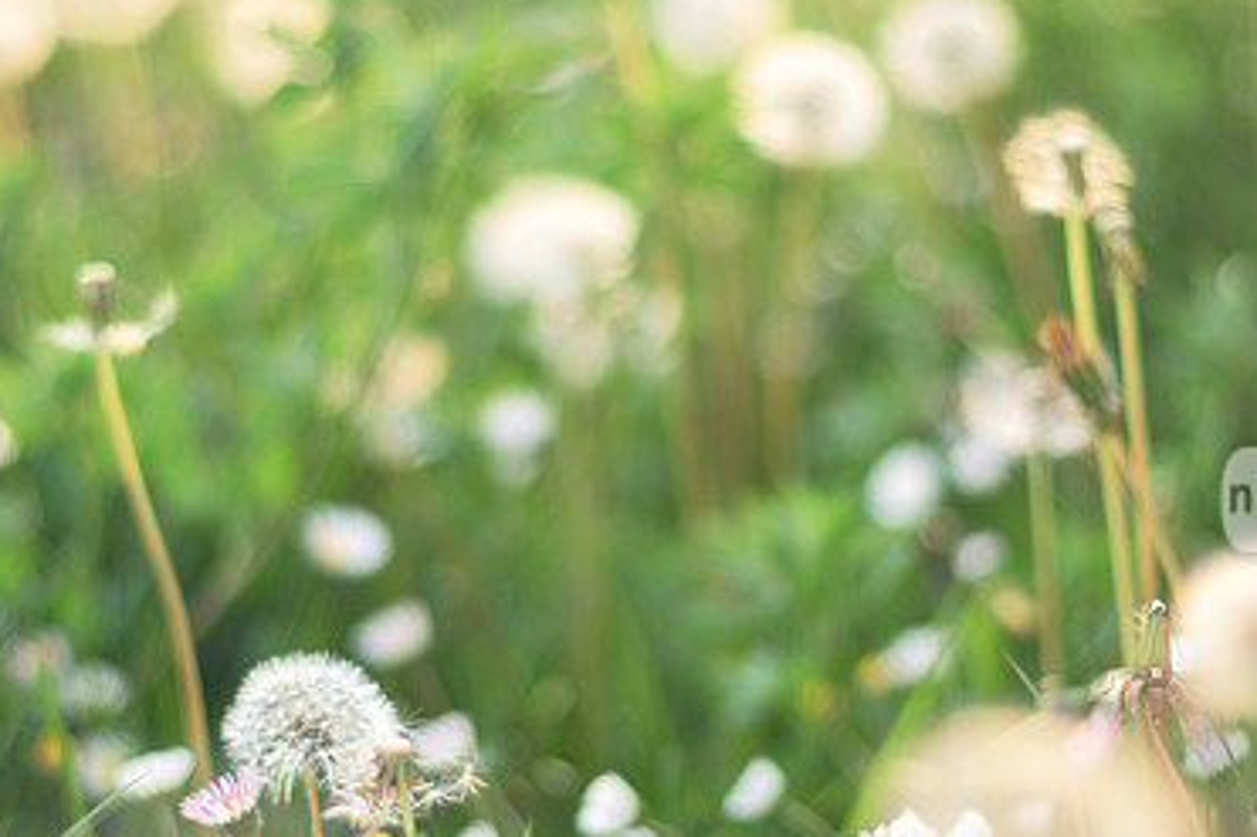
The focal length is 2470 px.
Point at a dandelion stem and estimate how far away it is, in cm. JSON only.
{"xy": [1106, 445], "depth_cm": 58.5}
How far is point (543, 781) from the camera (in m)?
0.792
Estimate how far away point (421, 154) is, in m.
0.765
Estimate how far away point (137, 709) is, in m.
0.803
